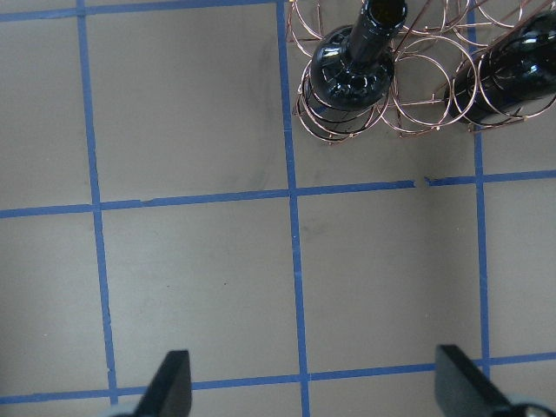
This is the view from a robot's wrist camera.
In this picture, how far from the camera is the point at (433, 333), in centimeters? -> About 52.3 centimeters
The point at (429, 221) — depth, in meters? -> About 0.515 meters
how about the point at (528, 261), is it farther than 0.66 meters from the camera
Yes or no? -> No
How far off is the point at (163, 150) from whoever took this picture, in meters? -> About 0.501 meters
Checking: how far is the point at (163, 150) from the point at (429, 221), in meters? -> About 0.348 meters
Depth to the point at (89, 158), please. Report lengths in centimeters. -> About 49.9 centimeters
